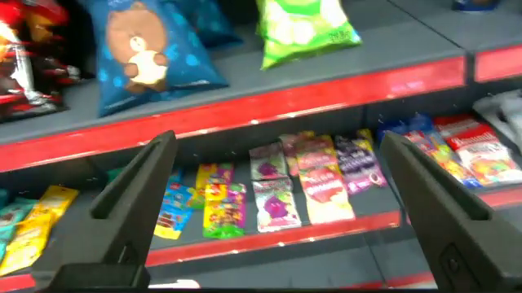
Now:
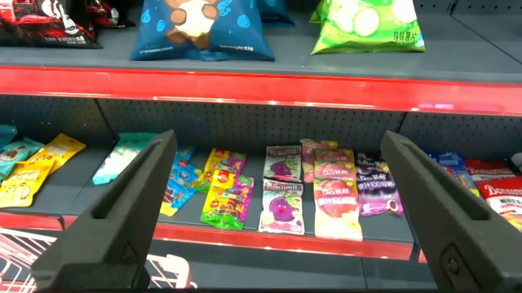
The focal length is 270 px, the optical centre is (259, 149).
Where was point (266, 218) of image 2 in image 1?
[263, 219]
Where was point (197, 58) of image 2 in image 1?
[159, 99]
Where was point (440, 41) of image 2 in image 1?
[374, 29]
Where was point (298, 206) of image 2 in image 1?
[289, 200]
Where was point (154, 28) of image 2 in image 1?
[112, 86]
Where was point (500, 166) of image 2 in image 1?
[464, 117]
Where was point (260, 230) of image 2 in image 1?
[260, 231]
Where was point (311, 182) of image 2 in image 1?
[297, 175]
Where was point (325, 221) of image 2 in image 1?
[317, 208]
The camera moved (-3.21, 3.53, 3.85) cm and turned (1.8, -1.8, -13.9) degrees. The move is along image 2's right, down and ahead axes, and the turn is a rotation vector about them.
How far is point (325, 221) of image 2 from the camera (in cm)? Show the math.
In image 1: (317, 208)
Lens distortion: small
Without the rotation = (317, 208) rotated by (-1.8, 1.8, 13.9) degrees = (309, 231)
Parallax in x = 309 - 325 = -16 px
Pixels from centre = 309 - 259 = 50 px
Depth = (focal length * move right - pixels from centre * move ahead) / parallax = (270 * (-3.21) - 50 * 3.85) / (-16) = (-866.7 - 192.5) / (-16) = -1059.2 / (-16) = 66.2 cm
